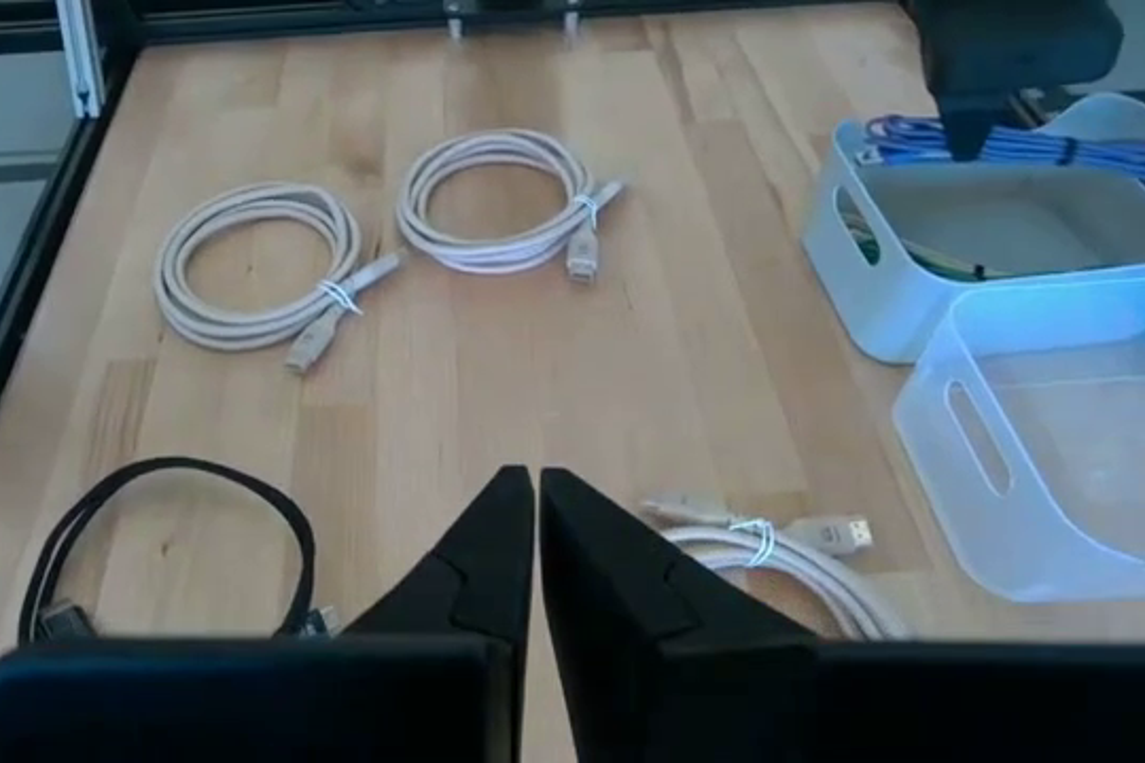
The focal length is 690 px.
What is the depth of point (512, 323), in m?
0.44
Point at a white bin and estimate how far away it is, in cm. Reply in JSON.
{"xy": [1025, 403], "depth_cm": 39.1}
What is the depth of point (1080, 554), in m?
0.28
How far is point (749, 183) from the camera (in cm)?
50.8
